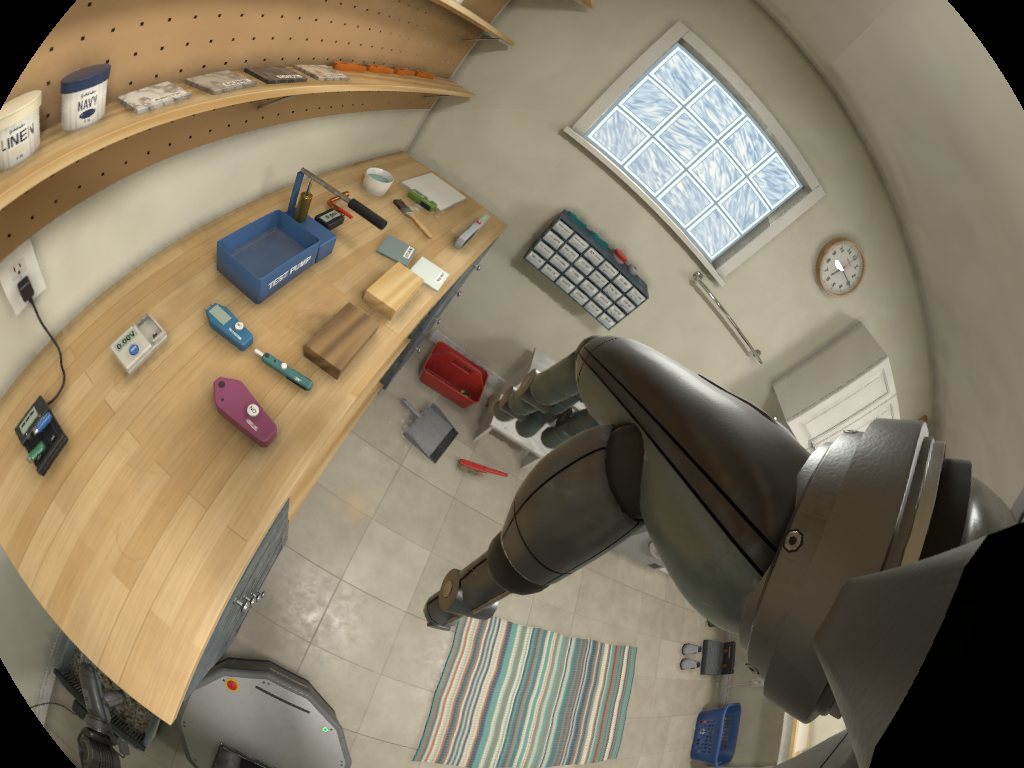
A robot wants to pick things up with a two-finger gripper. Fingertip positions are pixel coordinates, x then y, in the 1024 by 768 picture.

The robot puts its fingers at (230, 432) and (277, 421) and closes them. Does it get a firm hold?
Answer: Yes

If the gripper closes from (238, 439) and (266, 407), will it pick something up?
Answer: Yes

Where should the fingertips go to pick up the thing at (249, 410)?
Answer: [[230, 433], [260, 398]]

